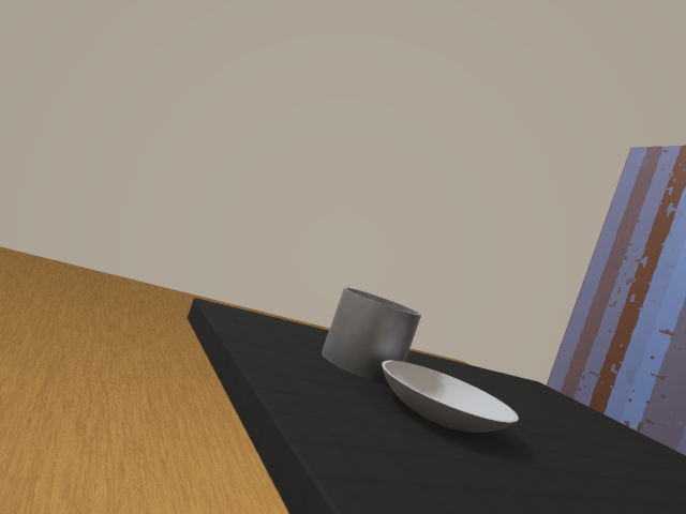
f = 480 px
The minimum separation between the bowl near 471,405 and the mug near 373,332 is 0.4 centimetres.
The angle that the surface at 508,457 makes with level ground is 0 degrees.
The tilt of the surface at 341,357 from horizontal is 90 degrees.
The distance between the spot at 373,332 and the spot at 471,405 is 12.1 centimetres.
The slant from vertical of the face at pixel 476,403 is 47 degrees.
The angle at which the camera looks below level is 1 degree.
